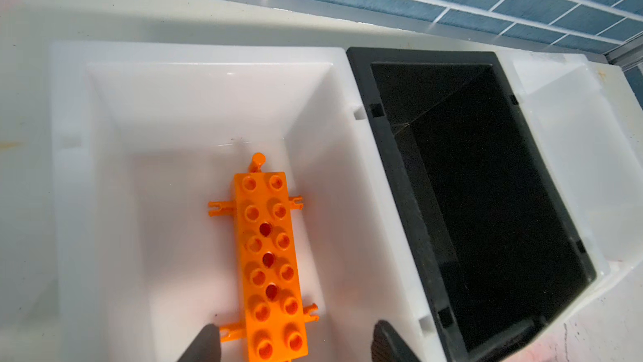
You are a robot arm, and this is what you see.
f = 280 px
Input: Does the long spiky orange lego at (x=271, y=264) appear on the left or right relative to the tool tip?
Output: Left
